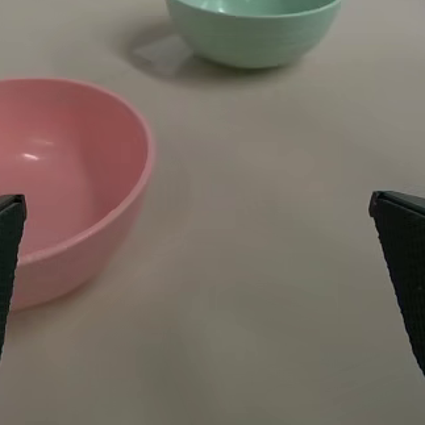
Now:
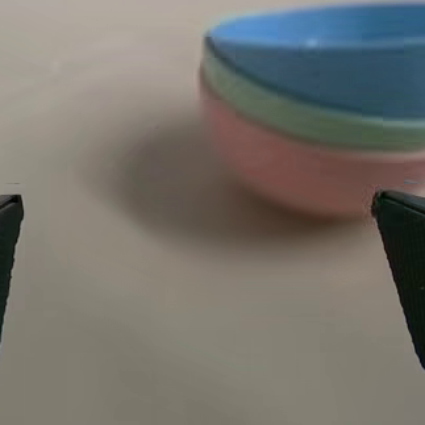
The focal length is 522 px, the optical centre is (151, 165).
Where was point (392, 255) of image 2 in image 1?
on the gripper
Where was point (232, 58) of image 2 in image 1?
moved
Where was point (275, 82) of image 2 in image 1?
moved
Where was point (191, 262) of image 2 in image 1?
[352, 179]
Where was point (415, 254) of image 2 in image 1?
on the gripper
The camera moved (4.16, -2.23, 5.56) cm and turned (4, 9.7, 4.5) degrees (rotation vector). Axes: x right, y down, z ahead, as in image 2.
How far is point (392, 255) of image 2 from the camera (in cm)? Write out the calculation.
Match in image 1: it moves with the camera, so can't triangulate
Depth by eye: about 9.7 cm
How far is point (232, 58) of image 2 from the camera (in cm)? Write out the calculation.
Match in image 1: it moved, so can't triangulate
Depth by eye: about 21.6 cm
